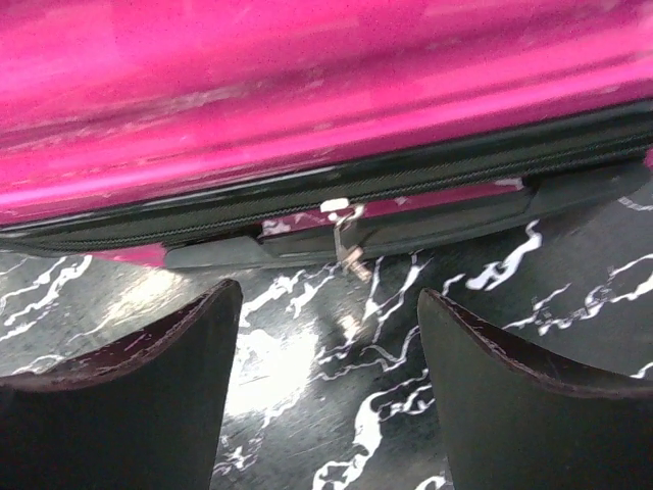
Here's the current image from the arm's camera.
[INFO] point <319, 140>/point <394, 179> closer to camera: point <319, 140>
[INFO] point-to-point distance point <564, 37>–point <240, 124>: 8 centimetres
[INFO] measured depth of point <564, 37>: 9 centimetres
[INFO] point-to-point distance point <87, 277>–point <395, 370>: 22 centimetres
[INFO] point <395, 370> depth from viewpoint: 24 centimetres
